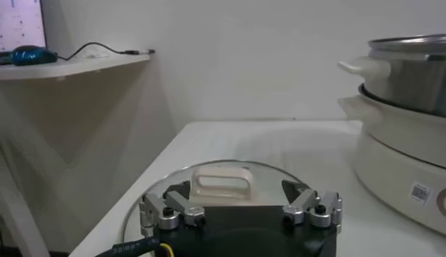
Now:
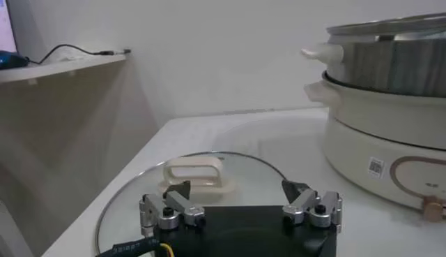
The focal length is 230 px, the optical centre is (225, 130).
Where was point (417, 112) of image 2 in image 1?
out of view
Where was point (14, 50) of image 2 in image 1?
[43, 45]
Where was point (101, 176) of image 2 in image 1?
[117, 173]
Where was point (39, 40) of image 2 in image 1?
[68, 37]
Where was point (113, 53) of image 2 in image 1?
[138, 53]
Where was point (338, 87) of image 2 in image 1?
[378, 104]
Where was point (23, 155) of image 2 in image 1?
[43, 147]
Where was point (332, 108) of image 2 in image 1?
[368, 124]
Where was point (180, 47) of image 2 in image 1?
[206, 50]
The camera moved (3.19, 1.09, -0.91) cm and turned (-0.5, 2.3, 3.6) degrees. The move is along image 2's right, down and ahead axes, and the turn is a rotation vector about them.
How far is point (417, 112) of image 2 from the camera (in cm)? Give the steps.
Match in image 1: out of view, so can't triangulate
Estimated depth: about 23.8 cm
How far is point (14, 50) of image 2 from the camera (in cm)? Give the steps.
Match in image 1: (43, 45)
Lens distortion: small
Without the rotation = (43, 45) rotated by (0.5, -2.3, -3.6) degrees = (22, 52)
Disparity in x = 22 - 14 = 8 px, too small to triangulate
Estimated depth: about 62.9 cm
